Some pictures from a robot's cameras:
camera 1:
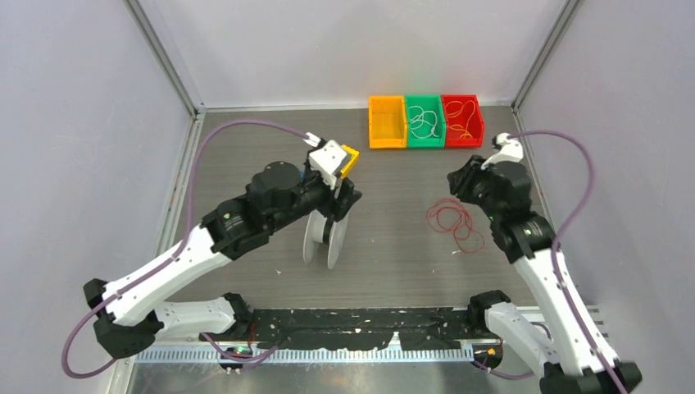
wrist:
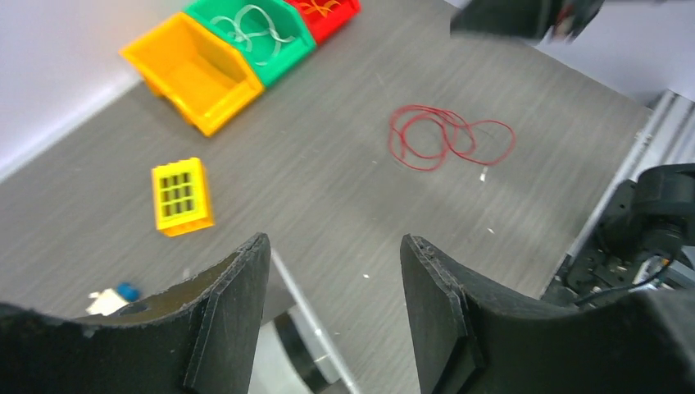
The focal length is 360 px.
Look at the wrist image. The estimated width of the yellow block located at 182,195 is 7.0 centimetres.
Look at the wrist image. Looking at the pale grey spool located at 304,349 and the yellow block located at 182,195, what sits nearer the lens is the pale grey spool.
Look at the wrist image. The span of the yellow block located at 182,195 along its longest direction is 10.2 centimetres.
